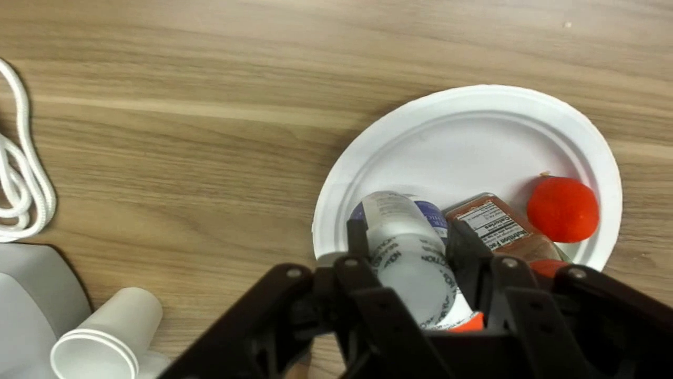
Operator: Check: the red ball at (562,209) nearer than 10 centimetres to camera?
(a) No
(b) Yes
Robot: a
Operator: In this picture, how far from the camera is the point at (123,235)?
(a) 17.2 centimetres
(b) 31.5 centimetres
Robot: b
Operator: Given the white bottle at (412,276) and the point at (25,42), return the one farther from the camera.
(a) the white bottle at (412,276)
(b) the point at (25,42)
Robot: b
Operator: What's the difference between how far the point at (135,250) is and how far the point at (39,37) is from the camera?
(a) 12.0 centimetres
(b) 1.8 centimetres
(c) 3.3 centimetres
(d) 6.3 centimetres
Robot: d
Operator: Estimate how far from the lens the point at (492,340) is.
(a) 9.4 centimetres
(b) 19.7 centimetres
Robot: a
